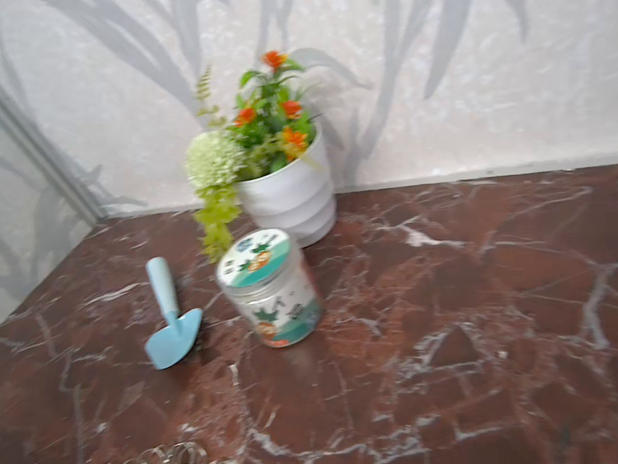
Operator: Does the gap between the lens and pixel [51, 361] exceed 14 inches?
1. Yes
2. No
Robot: 1.
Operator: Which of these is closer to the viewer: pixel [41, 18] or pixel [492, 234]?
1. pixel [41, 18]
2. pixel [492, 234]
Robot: 2.
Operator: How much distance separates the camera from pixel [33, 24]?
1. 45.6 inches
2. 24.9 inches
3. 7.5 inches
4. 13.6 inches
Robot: 2.
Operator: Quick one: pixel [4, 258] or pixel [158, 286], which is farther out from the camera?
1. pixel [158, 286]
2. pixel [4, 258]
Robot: 2.
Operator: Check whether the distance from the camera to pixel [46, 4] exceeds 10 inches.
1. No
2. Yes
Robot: 2.
